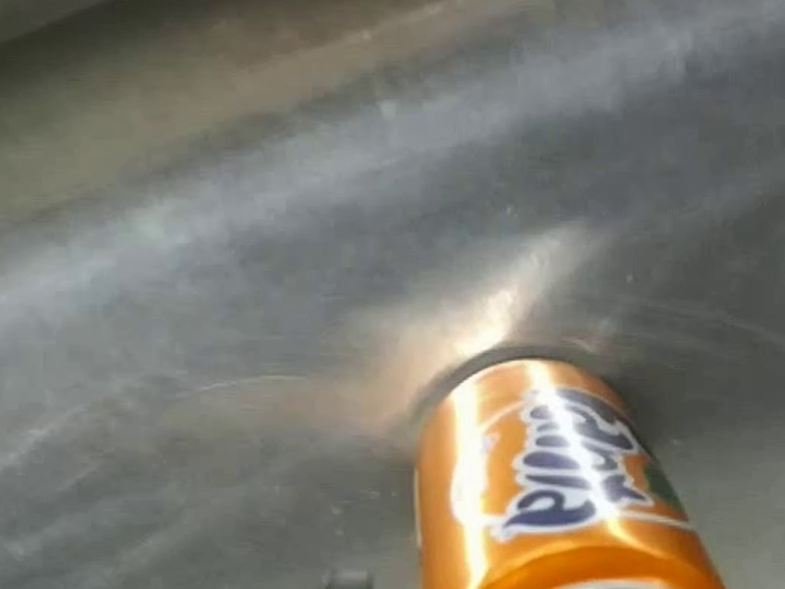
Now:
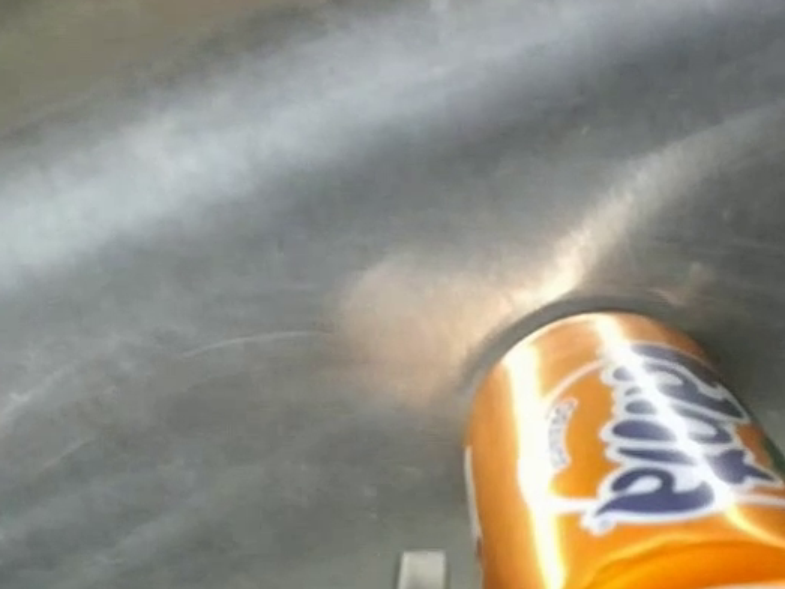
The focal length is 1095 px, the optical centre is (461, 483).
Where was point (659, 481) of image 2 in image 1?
[553, 501]
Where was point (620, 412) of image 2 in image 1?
[531, 445]
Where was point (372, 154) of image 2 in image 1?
[335, 230]
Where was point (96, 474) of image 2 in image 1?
[103, 496]
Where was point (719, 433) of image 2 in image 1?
[608, 462]
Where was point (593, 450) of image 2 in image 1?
[506, 475]
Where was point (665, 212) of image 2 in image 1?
[579, 277]
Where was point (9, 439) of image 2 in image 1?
[29, 467]
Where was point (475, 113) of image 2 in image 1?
[419, 197]
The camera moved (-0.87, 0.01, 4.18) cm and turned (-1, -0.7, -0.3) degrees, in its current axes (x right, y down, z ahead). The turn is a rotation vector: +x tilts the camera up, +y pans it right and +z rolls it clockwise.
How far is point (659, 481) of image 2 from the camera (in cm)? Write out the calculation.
In image 1: (553, 501)
Lens distortion: small
With the camera's turn undone = (553, 501) rotated by (1, 0.7, 0.3) degrees = (566, 482)
Disparity in x = 566 - 659 = -93 px
Pixels from centre = 566 - 461 = 105 px
Depth = (focal length · move right - pixels from centre · move ahead) / disparity = (1095 · (-0.87) - 105 · 4.18) / (-93) = (-952.65 - 438.9) / (-93) = -1391.55 / (-93) = 15.0 cm
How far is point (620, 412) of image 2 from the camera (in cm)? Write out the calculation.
In image 1: (531, 445)
Lens distortion: small
With the camera's turn undone = (531, 445) rotated by (1, 0.7, 0.3) degrees = (545, 426)
Disparity in x = 545 - 620 = -75 px
Pixels from centre = 545 - 461 = 84 px
Depth = (focal length · move right - pixels from centre · move ahead) / disparity = (1095 · (-0.87) - 84 · 4.18) / (-75) = (-952.65 - 351.12) / (-75) = -1303.77 / (-75) = 17.4 cm
